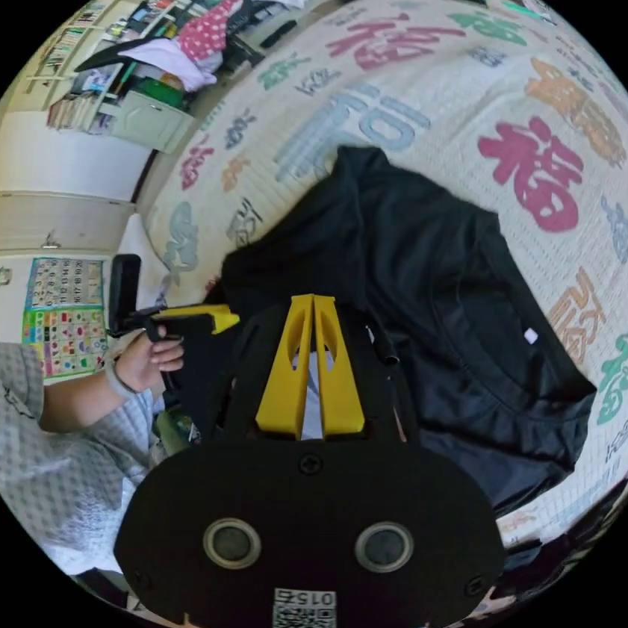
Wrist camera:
[request] Tell me if the spot at pixel (203, 263) is farther away than the spot at pixel (502, 335).
(A) Yes
(B) No
[reply] A
[request] Tell me if the spot at pixel (468, 324) is farther away than the spot at pixel (263, 238).
(A) Yes
(B) No
[reply] B
[request] Tell me if the spot at pixel (429, 347) is farther away than the spot at pixel (212, 355).
(A) No
(B) Yes
[reply] A
[request] How far does the spot at pixel (195, 160) lie from the point of view of this shot?
(A) 0.515 m
(B) 0.298 m
[reply] B
[request] Between the spot at pixel (502, 335) and the spot at pixel (203, 263), how far is it?
(A) 0.369 m
(B) 0.202 m
[reply] A
[request] Could you tell me how far apart the spot at pixel (212, 355) and the spot at pixel (429, 347) really are?
(A) 0.117 m
(B) 0.285 m
(C) 0.446 m
(D) 0.182 m
[reply] B
[request] Taking depth into account, what's the distance between the spot at pixel (263, 238) and the spot at pixel (468, 324)?
(A) 0.208 m
(B) 0.386 m
[reply] A
